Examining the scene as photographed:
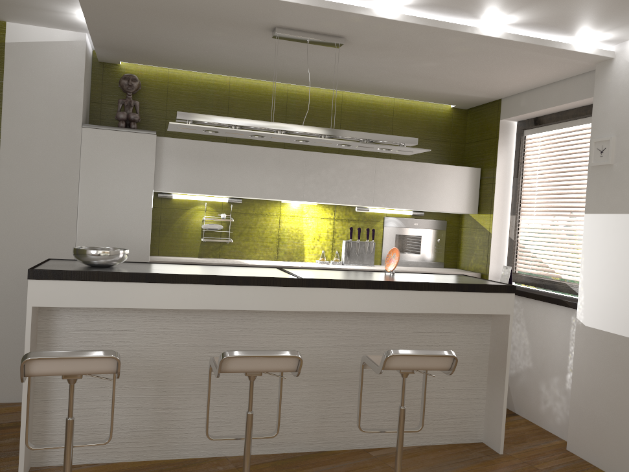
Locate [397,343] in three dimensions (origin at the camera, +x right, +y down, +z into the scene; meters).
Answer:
(0.55, 0.71, 3.82)

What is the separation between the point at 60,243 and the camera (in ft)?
14.0

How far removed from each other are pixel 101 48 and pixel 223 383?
8.73ft

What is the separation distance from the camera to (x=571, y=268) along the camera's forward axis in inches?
176

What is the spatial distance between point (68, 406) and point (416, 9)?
2.83 meters

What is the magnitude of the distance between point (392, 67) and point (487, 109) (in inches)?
56.9

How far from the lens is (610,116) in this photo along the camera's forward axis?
3.77 meters

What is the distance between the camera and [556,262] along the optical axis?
4.64m

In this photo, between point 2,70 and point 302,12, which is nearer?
point 302,12

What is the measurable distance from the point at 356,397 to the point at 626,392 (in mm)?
1658

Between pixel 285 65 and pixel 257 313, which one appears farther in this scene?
pixel 285 65

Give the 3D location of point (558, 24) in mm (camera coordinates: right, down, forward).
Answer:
(1471, -1276, 3470)

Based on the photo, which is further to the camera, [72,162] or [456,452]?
[72,162]

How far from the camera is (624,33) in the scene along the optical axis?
11.6ft

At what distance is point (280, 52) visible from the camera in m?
4.11

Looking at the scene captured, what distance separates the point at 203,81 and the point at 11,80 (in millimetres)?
1491

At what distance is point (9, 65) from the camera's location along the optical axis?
411cm

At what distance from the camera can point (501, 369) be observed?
388 cm

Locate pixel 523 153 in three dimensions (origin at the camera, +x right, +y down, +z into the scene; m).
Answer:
(1.86, -0.74, 5.12)

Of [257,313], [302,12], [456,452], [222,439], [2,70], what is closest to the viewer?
[222,439]

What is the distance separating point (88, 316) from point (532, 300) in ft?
10.9

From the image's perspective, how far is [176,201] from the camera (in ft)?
16.2

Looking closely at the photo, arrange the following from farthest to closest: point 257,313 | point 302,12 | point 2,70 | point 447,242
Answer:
point 447,242, point 2,70, point 257,313, point 302,12
